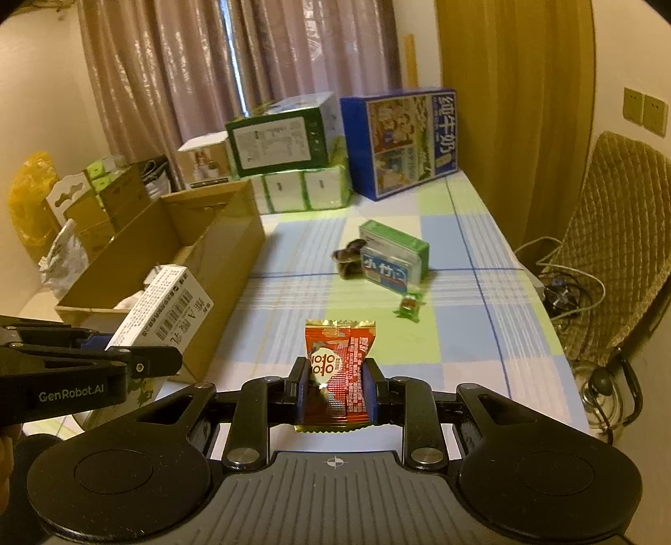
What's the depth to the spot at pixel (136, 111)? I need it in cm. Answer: Roughly 142.4 cm.
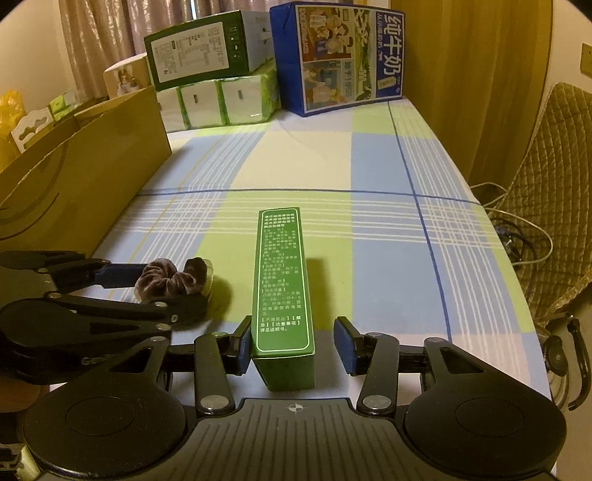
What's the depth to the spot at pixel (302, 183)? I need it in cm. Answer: Roughly 32.5 cm.
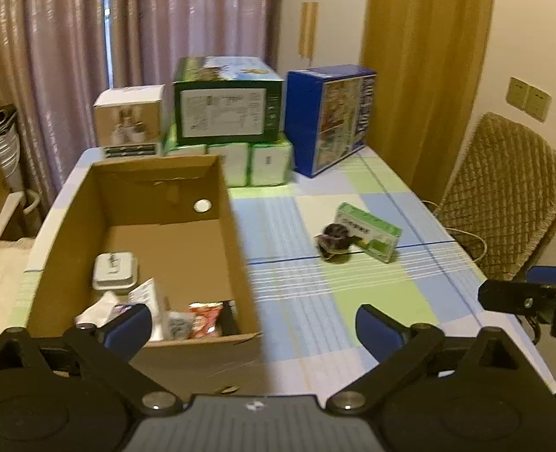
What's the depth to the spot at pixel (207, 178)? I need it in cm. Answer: Roughly 51.6 cm.
